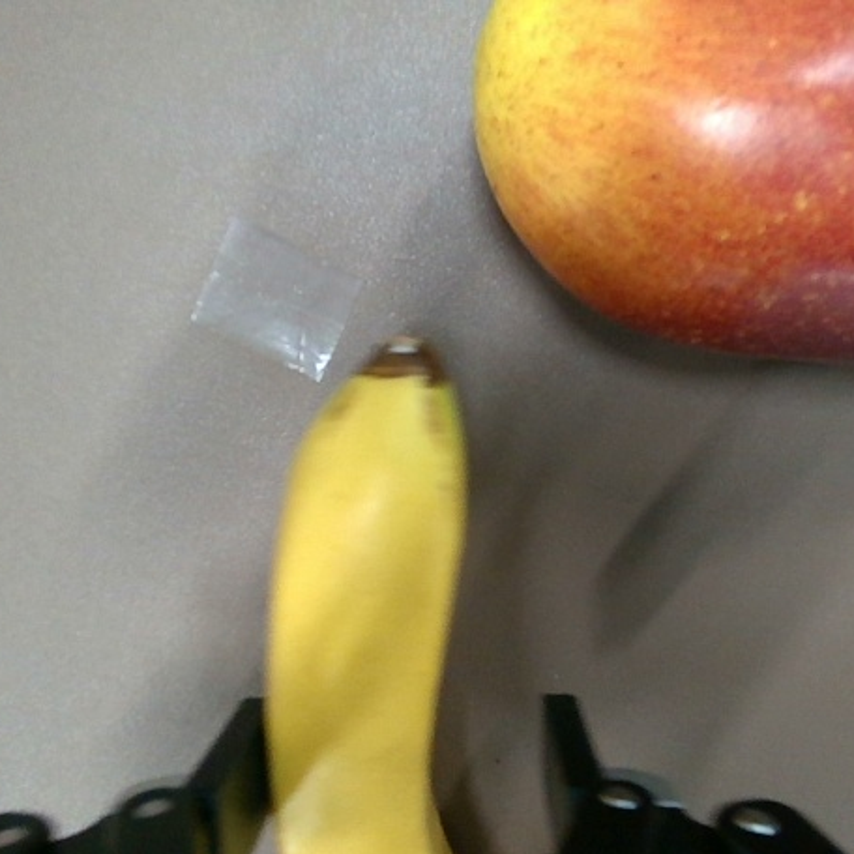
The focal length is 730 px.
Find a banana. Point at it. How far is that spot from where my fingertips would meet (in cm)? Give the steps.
Where the fingertips would meet: pixel (411, 732), depth ~ 16.4 cm
Banana: pixel (369, 542), depth ~ 11.8 cm
Forward = object depth - fingertip depth = 11.8 - 16.4 = -4.6 cm
Right of the fingertips ~ -0.4 cm
Down from the fingertips ~ -4.8 cm
Total distance = sqrt(forward**2 + right**2 + down**2) = sqrt((-4.6)**2 + (-0.4)**2 + (-4.8)**2) = 6.7 cm
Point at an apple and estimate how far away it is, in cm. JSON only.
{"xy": [781, 178], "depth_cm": 10.0}
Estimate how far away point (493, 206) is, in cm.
14.8
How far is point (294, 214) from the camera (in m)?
0.147
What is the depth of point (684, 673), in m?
0.171
